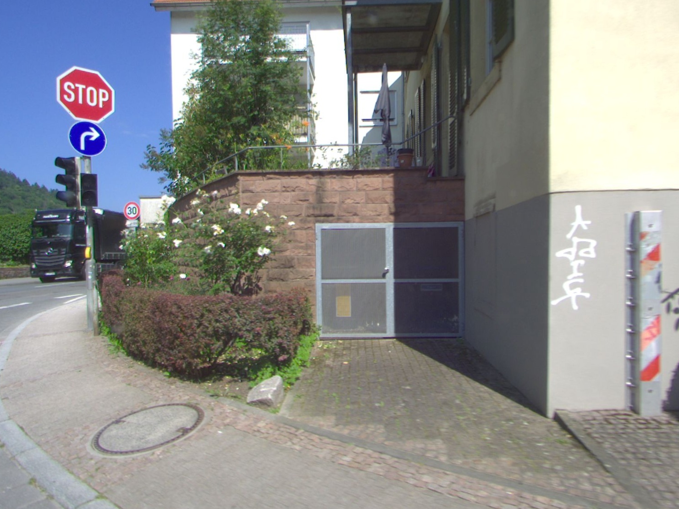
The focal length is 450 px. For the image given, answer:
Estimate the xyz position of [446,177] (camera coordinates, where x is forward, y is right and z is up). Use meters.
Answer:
(8.00, 1.90, 1.31)

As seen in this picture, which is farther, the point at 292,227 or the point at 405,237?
the point at 405,237

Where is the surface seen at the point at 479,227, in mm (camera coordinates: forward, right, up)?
(5794, 1811, 329)

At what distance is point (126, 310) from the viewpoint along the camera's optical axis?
18.7 ft

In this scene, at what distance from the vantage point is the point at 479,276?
579 centimetres

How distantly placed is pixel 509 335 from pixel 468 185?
247 cm

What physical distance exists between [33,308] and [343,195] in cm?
1073

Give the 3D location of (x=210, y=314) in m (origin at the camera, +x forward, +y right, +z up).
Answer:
(4.40, -1.25, -0.56)

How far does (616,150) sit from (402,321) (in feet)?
12.2

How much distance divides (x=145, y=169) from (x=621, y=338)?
930 centimetres

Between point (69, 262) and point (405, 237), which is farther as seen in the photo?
point (69, 262)

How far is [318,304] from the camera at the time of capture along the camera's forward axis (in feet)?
21.7

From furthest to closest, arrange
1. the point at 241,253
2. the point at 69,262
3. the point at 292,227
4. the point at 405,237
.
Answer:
the point at 69,262 → the point at 405,237 → the point at 292,227 → the point at 241,253

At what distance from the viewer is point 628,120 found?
11.3 feet

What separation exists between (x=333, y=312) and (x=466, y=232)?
114 inches

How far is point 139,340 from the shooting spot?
17.9 ft

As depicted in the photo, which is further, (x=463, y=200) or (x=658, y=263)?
(x=463, y=200)

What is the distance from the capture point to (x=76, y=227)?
26.9 m

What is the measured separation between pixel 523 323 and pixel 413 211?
9.03 feet

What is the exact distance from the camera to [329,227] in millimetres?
6607

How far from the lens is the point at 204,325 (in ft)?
14.3

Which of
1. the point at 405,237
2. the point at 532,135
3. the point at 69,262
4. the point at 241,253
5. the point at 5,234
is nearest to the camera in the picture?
the point at 532,135

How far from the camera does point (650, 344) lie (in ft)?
11.1
